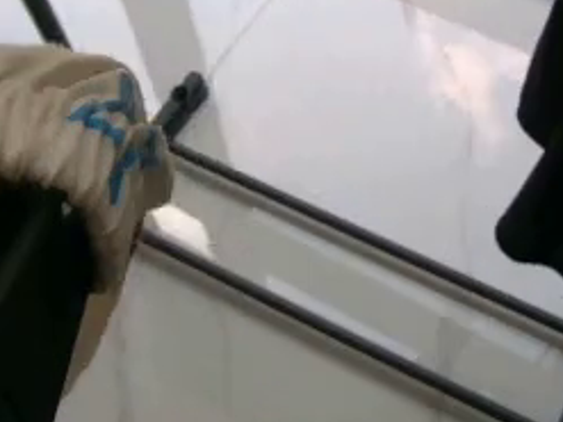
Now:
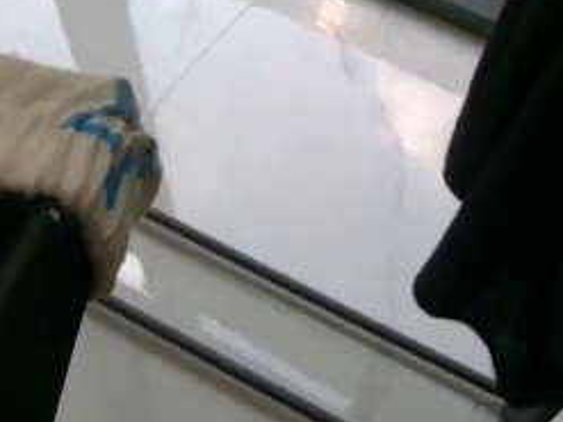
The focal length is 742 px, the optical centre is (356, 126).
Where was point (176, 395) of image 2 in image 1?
[256, 347]
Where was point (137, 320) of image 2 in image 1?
[210, 272]
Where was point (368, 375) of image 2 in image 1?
[445, 322]
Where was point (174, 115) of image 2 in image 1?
[235, 72]
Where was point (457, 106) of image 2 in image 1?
[527, 53]
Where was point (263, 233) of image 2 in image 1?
[332, 186]
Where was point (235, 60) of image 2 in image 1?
[294, 14]
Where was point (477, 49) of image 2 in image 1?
out of view
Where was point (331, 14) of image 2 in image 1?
out of view
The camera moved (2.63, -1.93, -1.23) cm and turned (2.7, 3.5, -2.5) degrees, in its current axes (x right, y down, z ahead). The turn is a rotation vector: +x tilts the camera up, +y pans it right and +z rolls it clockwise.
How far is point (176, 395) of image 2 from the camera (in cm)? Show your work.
In image 1: (256, 347)
Lens distortion: small
Corrected for the turn = (256, 347) rotated by (-2.7, -3.5, 2.5) degrees = (197, 383)
Parallax in x = 197 - 176 = 21 px
Pixels from centre = 197 - 356 = -159 px
Depth = (focal length * move right - pixels from centre * move ahead) / parallax = (742 * 2.63 - (-159) * (-1.23)) / 21 = (1951.46 - 195.57) / 21 = 1755.89 / 21 = 83.6 cm
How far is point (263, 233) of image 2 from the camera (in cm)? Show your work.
In image 1: (332, 186)
Lens distortion: small
Corrected for the turn = (332, 186) rotated by (-2.7, -3.5, 2.5) degrees = (283, 220)
Parallax in x = 283 - 263 = 20 px
Pixels from centre = 283 - 356 = -73 px
Depth = (focal length * move right - pixels from centre * move ahead) / parallax = (742 * 2.63 - (-73) * (-1.23)) / 20 = (1951.46 - 89.79) / 20 = 1861.67 / 20 = 93.1 cm
